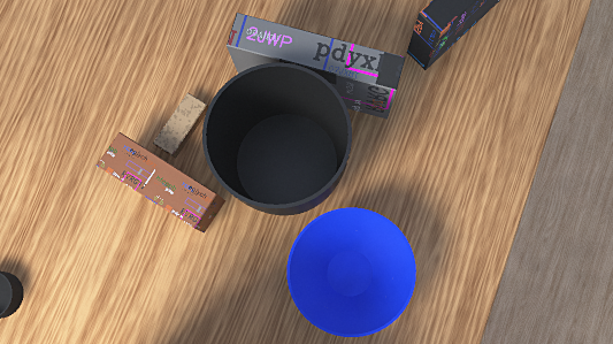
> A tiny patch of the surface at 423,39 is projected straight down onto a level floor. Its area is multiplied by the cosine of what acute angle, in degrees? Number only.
90
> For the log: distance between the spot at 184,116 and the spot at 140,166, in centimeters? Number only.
5.8
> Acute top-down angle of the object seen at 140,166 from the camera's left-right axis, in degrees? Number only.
33
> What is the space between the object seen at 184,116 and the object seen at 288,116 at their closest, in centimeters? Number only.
3.4
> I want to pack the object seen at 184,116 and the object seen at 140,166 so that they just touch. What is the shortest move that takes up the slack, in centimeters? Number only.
0.7
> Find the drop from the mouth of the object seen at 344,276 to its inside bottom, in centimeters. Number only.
3.5
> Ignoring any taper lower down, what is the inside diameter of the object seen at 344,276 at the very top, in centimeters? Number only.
9.1
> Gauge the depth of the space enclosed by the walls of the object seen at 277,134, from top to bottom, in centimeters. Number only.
8.2
